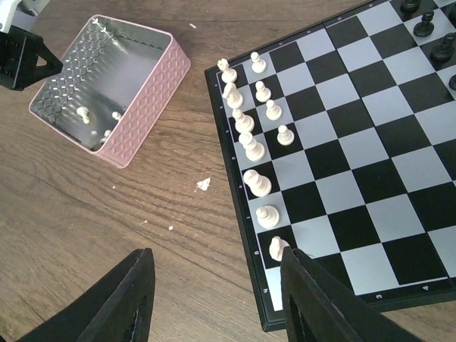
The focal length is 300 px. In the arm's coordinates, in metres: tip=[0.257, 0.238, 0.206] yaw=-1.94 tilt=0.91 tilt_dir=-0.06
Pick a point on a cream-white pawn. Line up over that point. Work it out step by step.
Cream-white pawn: at (285, 133)
Where the gripper would land: (293, 280)
Offset right in the image ≈ 0.008 m (measured in the arm's xy plane; from this camera angle, the point appears left of the landing spot)
Offset up in the image ≈ 0.125 m
Image right, in the arm's axes = (cos(yaw), sin(yaw)) = (cos(-1.94), sin(-1.94)) = (-0.361, -0.933)
Image up, in the arm's axes = (-sin(yaw), cos(yaw)) = (0.933, -0.361)
Move = offset right × image right + offset up × image up = 0.008 × (-0.361, -0.933) + 0.125 × (0.933, -0.361) = (0.114, -0.053) m
Goal = tip + move = (0.257, 0.238) + (0.114, -0.053) = (0.371, 0.185) m
Length of the move = √(0.114² + (-0.053)²) = 0.126 m
Lined up before moving (within 0.02 m)? 0.126 ≥ 0.02, so no
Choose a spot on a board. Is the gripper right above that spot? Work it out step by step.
Board: at (362, 194)
Where the gripper would land: (293, 280)
Offset right in the image ≈ 0.064 m
Offset up in the image ≈ 0.067 m
Image right, in the arm's axes = (cos(yaw), sin(yaw)) = (cos(-1.94), sin(-1.94)) = (-0.361, -0.933)
Image up, in the arm's axes = (-sin(yaw), cos(yaw)) = (0.933, -0.361)
Move = offset right × image right + offset up × image up = 0.064 × (-0.361, -0.933) + 0.067 × (0.933, -0.361) = (0.039, -0.084) m
Goal = tip + move = (0.257, 0.238) + (0.039, -0.084) = (0.296, 0.154) m
Length of the move = √(0.039² + (-0.084)²) = 0.093 m
Lined up (within 0.02 m)? 0.093 ≥ 0.02, so no
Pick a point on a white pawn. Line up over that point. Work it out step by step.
White pawn: at (263, 93)
Where the gripper would land: (293, 280)
Offset right in the image ≈ -0.010 m
Offset up in the image ≈ 0.178 m
Image right, in the arm's axes = (cos(yaw), sin(yaw)) = (cos(-1.94), sin(-1.94)) = (-0.361, -0.933)
Image up, in the arm's axes = (-sin(yaw), cos(yaw)) = (0.933, -0.361)
Move = offset right × image right + offset up × image up = -0.010 × (-0.361, -0.933) + 0.178 × (0.933, -0.361) = (0.170, -0.055) m
Goal = tip + move = (0.257, 0.238) + (0.170, -0.055) = (0.427, 0.183) m
Length of the move = √(0.170² + (-0.055)²) = 0.179 m
Lined up before moving (within 0.02 m)? 0.179 ≥ 0.02, so no
